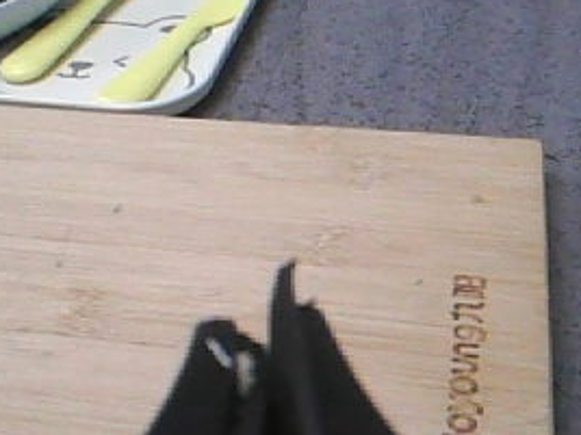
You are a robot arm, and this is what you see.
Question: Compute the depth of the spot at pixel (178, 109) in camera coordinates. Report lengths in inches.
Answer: 17.9 in.

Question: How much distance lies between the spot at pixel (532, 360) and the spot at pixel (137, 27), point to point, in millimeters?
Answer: 291 mm.

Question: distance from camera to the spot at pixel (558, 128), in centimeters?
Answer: 44.8 cm.

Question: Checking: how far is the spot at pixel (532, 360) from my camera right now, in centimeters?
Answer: 31.8 cm.

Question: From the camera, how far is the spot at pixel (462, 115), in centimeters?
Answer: 45.8 cm.

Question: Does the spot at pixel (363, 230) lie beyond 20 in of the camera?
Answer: No.

